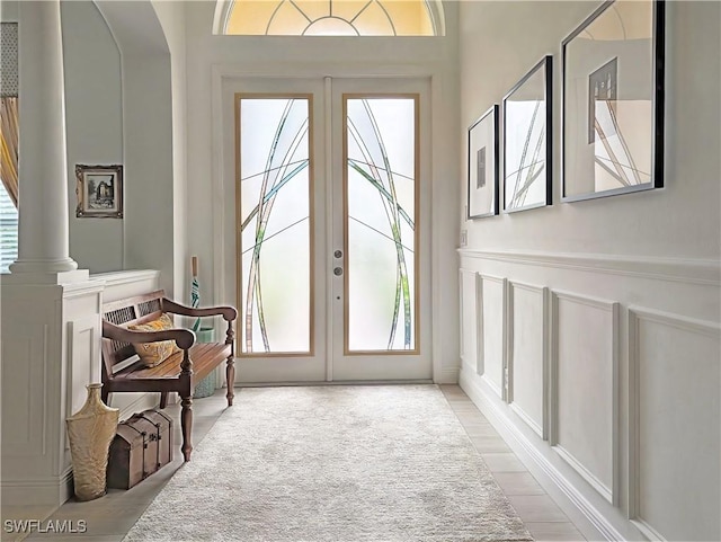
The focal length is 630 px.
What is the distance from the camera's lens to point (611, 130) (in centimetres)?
210

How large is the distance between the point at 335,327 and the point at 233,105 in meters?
1.86

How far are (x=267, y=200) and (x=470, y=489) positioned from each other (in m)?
2.84

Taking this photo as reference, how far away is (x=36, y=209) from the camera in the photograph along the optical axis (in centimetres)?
268

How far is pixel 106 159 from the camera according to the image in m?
4.32

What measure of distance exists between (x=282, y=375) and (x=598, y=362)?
3.05 metres

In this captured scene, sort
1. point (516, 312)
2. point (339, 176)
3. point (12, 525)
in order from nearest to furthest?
point (12, 525)
point (516, 312)
point (339, 176)

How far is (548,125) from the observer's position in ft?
9.03

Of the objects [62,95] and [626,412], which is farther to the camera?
[62,95]

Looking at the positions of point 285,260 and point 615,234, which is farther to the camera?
point 285,260

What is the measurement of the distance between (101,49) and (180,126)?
70 cm

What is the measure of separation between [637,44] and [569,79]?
24.2 inches

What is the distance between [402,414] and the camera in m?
3.97

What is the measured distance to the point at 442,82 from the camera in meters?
4.82

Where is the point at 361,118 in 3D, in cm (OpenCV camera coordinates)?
(0, -117, 486)

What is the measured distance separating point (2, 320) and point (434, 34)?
145 inches

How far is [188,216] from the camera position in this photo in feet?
15.6

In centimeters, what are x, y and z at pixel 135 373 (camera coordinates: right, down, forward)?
(-117, 54, 330)

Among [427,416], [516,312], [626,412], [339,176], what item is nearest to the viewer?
[626,412]

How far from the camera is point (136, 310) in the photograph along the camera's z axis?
3.81 metres

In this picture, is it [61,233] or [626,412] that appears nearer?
[626,412]

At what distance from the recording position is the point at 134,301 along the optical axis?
3.79m

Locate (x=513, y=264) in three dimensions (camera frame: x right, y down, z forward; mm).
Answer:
(795, -35, 3291)
